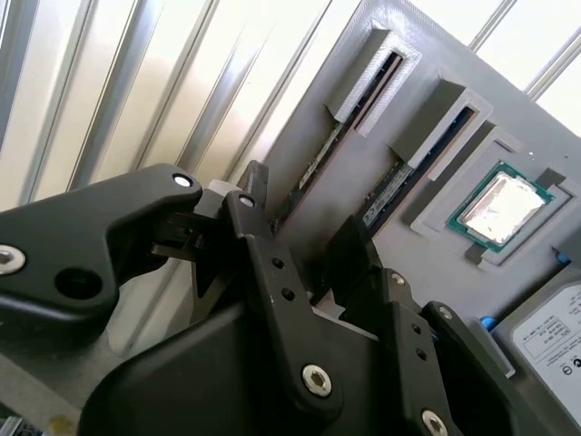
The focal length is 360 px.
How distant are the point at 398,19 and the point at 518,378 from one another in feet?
0.627

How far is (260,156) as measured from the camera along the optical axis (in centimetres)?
16.7

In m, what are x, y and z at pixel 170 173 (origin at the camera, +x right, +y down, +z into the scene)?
(-0.035, -0.013, 0.104)

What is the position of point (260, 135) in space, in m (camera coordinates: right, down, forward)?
(-0.013, -0.037, 0.163)

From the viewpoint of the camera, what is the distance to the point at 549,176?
0.169 m

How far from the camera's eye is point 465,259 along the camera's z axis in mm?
196

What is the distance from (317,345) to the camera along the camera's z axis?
0.070 meters

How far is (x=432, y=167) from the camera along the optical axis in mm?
142

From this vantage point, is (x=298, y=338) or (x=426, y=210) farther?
(x=426, y=210)

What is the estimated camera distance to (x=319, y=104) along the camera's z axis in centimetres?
15.5

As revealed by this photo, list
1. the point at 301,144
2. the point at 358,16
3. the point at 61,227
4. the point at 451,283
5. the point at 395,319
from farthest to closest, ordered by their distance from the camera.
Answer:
the point at 451,283 → the point at 301,144 → the point at 358,16 → the point at 395,319 → the point at 61,227

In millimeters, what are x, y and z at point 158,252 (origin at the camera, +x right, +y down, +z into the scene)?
(-36, 10, 98)

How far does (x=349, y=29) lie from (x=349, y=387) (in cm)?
13.0

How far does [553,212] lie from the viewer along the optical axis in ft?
0.566

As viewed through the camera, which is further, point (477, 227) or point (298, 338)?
point (477, 227)

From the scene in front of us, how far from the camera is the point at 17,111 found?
0.155 metres

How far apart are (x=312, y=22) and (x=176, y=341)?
0.130 m

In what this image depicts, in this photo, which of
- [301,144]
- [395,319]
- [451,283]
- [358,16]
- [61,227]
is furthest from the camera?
[451,283]

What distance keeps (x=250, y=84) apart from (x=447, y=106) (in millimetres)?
80

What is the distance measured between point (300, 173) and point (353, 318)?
77mm

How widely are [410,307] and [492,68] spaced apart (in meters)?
0.110

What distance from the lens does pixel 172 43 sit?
144 mm
